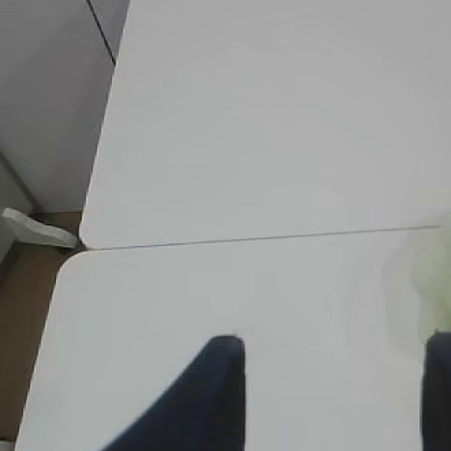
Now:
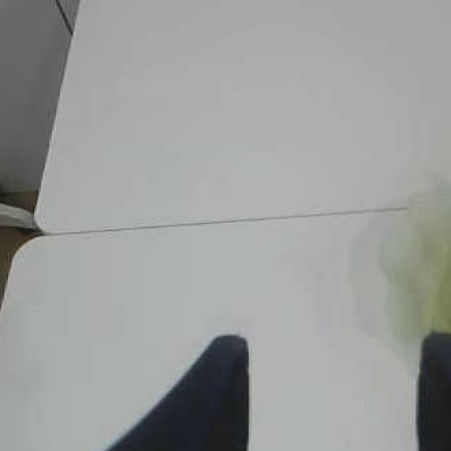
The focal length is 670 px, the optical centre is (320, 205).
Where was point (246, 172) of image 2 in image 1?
[282, 191]
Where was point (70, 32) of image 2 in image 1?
[113, 61]
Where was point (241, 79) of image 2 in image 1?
[277, 102]
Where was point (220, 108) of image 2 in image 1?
[257, 130]
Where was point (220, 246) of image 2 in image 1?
[257, 262]
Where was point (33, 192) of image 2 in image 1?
[75, 211]
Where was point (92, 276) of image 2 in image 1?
[134, 290]
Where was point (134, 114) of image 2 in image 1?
[175, 135]
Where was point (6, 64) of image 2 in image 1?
[50, 90]
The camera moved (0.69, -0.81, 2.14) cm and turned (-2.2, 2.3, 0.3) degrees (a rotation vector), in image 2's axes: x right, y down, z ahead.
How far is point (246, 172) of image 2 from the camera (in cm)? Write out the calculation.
Same point in image 1: (282, 191)
Lens distortion: small
With the camera's turn undone = (282, 191) rotated by (2.2, -2.3, -0.3) degrees = (255, 165)
Disparity in x = 255 - 246 = 9 px, too small to triangulate
Depth ≈ 75.8 cm
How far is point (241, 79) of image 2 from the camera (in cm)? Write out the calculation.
Same point in image 1: (277, 102)
Lens distortion: small
With the camera's turn undone = (277, 102) rotated by (2.2, -2.3, -0.3) degrees = (249, 75)
Disparity in x = 249 - 241 = 8 px, too small to triangulate
Depth ≈ 84.4 cm
